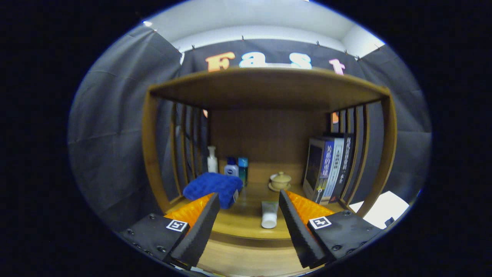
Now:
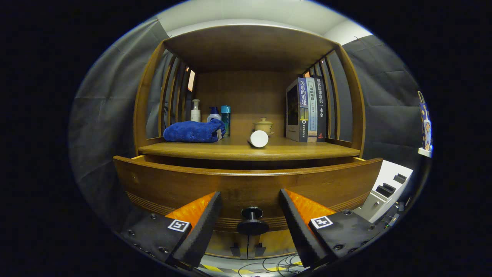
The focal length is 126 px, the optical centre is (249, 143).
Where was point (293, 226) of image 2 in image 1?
on the gripper
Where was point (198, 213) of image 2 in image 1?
on the gripper
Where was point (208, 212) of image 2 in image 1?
on the gripper
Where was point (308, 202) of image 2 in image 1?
on the gripper
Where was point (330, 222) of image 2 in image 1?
on the gripper
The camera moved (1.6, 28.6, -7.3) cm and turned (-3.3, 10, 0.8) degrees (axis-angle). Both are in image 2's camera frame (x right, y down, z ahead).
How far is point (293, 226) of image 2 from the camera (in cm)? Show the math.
Same point in image 1: it moves with the camera, so can't triangulate
Estimated depth ≈ 7.9 cm
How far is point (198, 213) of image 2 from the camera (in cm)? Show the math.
Same point in image 1: it moves with the camera, so can't triangulate
Estimated depth ≈ 9.3 cm
